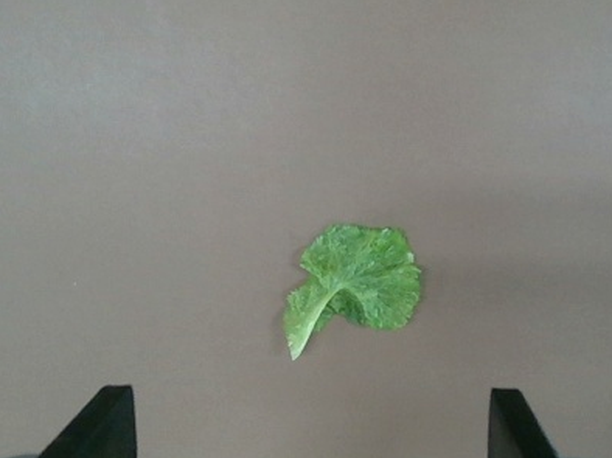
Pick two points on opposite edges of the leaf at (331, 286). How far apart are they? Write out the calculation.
Physical size ≈ 14.3 cm
Endpoints: (287, 300), (413, 262)
Size in pixels = sqrt((413 - 287)^2 + (300 - 262)^2) = 132 px
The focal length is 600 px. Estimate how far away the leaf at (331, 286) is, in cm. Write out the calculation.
Distance = focal length * physical size / size in pixels = 600 * 14.3 / 132 = 65.0 cm
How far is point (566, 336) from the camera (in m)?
0.681
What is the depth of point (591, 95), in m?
0.651
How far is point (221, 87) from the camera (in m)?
0.631
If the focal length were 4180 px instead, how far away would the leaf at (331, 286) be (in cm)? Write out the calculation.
Distance = focal length * physical size / size in pixels = 4180 * 14.3 / 132 = 452.8 cm
